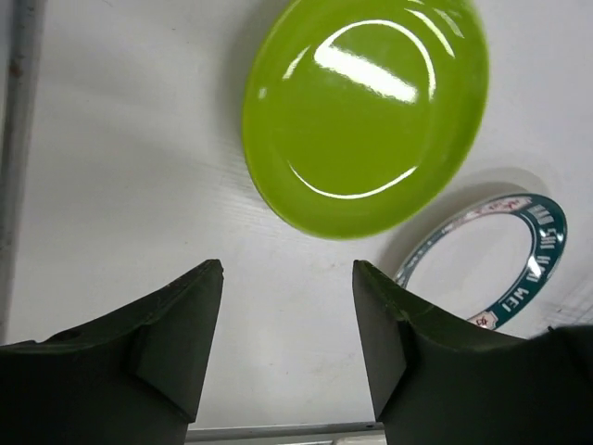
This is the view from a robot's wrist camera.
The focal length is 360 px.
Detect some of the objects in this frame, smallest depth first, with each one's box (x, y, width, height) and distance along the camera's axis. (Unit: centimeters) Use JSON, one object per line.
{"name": "green plate", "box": [243, 0, 245, 238], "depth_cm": 21.5}
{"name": "white plate", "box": [396, 193, 171, 136], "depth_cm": 32.4}

